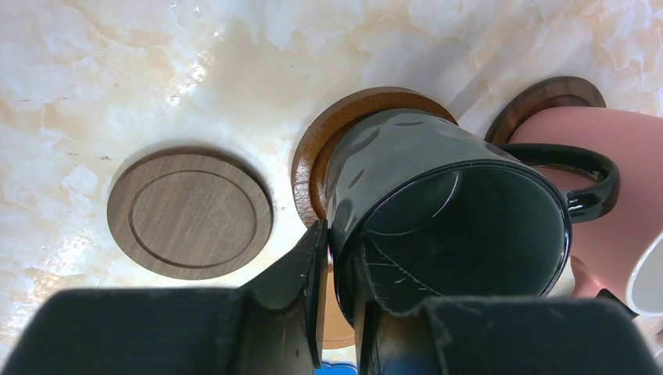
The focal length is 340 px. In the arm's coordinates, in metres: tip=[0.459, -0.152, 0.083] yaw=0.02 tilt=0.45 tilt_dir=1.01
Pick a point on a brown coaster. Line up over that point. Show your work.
Brown coaster: pixel (189, 208)
Spot straight below the gripper: (313, 178)
Gap right in the image ≈ -0.070 m
Gap up in the image ≈ -0.015 m
Image right, in the arm's axes = (cos(yaw), sin(yaw)) = (cos(0.02), sin(0.02)) = (1.000, 0.020)
Image up, in the arm's axes = (-sin(yaw), cos(yaw)) = (-0.020, 1.000)
Move = gap right * image right + gap up * image up = -0.070 * (1.000, 0.020) + (-0.015) * (-0.020, 1.000) = (-0.070, -0.016) m
Target = tip + move = (0.459, -0.152) + (-0.070, -0.016) = (0.389, -0.168) m
Length of the move = sqrt((-0.070)^2 + (-0.016)^2) = 0.072 m
Lined up to begin with (within 0.02 m)? 0.072 >= 0.02, so no
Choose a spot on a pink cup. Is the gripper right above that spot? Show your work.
Pink cup: pixel (615, 245)
Spot straight below the gripper: (313, 178)
Gap right in the image ≈ 0.110 m
Gap up in the image ≈ 0.000 m
Image right, in the arm's axes = (cos(yaw), sin(yaw)) = (cos(0.02), sin(0.02)) = (1.000, 0.020)
Image up, in the arm's axes = (-sin(yaw), cos(yaw)) = (-0.020, 1.000)
Move = gap right * image right + gap up * image up = 0.110 * (1.000, 0.020) + 0.000 * (-0.020, 1.000) = (0.110, 0.002) m
Target = tip + move = (0.459, -0.152) + (0.110, 0.002) = (0.569, -0.150) m
Length of the move = sqrt(0.110^2 + 0.002^2) = 0.110 m
Lined up (within 0.02 m)? 0.110 >= 0.02, so no
